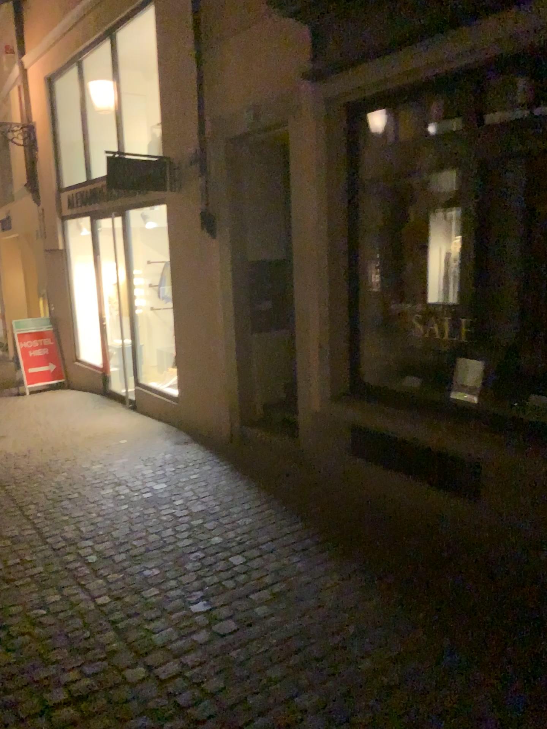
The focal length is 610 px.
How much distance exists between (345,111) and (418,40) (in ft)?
2.52

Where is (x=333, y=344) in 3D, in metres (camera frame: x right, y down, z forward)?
(0.45, -0.09, 4.47)

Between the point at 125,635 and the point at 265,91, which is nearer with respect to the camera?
the point at 125,635

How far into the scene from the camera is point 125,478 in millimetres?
4926

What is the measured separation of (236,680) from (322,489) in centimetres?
208

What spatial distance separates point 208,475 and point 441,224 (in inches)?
103

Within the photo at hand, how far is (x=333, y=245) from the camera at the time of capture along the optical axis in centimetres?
432

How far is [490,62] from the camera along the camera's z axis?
327 centimetres

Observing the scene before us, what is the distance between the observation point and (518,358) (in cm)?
382

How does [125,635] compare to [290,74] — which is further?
[290,74]

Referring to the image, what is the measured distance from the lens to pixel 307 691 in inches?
90.8

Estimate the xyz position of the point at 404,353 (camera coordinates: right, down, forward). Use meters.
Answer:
(0.98, -0.02, 4.48)

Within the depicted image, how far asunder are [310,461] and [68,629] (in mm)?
2432

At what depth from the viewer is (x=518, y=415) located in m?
3.70

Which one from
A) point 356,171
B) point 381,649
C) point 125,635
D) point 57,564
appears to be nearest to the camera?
point 381,649

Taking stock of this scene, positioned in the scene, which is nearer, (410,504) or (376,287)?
(410,504)

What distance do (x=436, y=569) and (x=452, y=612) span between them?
1.34 feet

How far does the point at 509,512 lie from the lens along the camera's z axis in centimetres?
337

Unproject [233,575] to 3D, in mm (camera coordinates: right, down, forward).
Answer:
(-207, 1169, 3238)

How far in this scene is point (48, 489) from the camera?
4770 millimetres

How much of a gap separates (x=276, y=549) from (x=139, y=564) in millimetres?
782

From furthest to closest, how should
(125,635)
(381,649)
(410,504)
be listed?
(410,504) > (125,635) > (381,649)

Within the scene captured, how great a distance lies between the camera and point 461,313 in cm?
416
